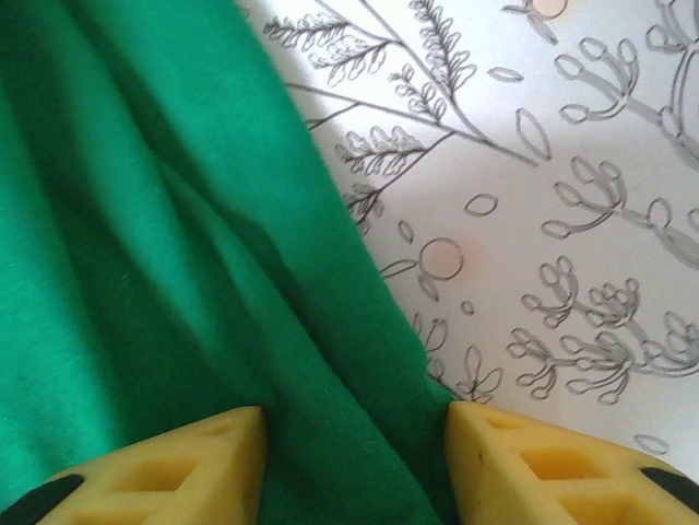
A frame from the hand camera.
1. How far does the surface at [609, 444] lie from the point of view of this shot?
7.0 centimetres
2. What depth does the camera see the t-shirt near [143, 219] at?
8.9 centimetres
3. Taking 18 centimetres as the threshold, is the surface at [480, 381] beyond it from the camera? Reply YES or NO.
NO
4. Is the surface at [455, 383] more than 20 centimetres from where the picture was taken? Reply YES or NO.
NO
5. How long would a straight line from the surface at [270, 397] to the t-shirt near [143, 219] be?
4.6 centimetres
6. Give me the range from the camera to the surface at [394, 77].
8.8 centimetres
